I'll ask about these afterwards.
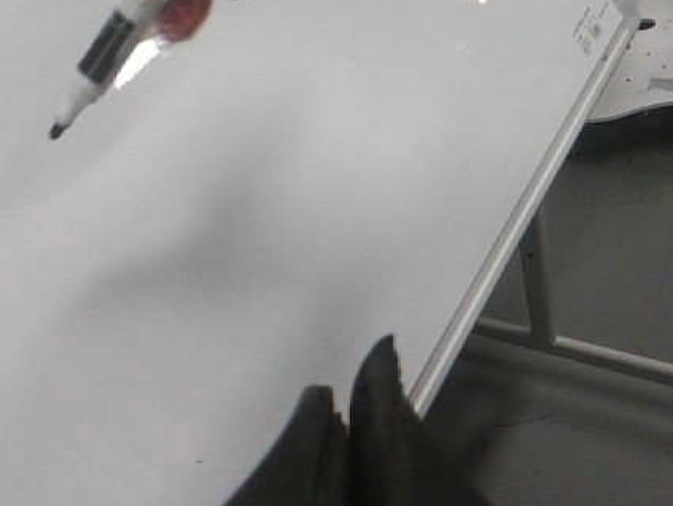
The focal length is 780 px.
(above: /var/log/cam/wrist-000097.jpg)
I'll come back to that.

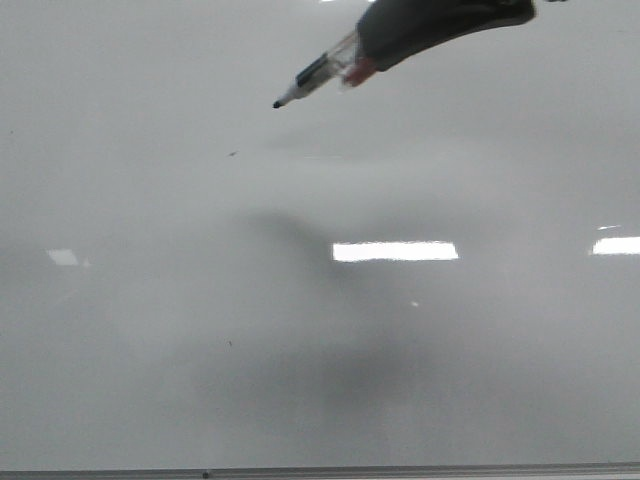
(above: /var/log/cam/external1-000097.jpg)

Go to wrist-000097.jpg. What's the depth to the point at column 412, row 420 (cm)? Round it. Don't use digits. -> eleven centimetres
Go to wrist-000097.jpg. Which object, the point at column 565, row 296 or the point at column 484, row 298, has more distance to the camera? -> the point at column 565, row 296
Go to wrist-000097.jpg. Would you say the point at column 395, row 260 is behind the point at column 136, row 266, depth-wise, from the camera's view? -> yep
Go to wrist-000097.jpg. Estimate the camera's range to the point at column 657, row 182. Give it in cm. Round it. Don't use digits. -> one hundred sixty-five centimetres
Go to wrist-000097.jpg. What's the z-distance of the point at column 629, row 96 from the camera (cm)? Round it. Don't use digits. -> one hundred sixty-two centimetres
